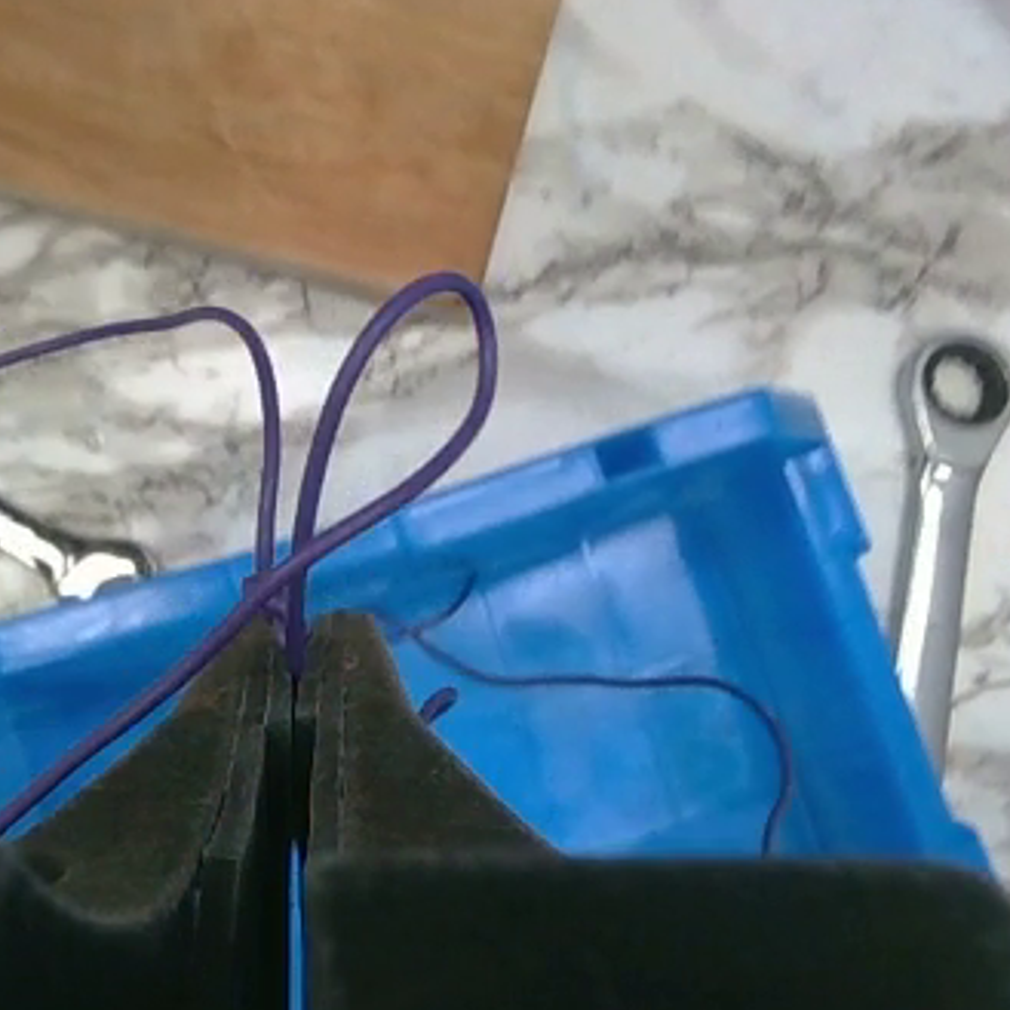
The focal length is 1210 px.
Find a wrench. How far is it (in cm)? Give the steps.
Pixel: (959, 385)
Endpoints: (944, 766), (961, 336)
Size in the image = sqrt((961 - 944)^2 + (766 - 336)^2) = 430 px
Actual size ≈ 12.5 cm
Depth = focal length * actual size / size in the image = 1210 * 12.5 / 430 = 35.2 cm
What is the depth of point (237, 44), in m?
0.358
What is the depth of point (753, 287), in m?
0.363
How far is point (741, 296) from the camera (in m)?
0.362
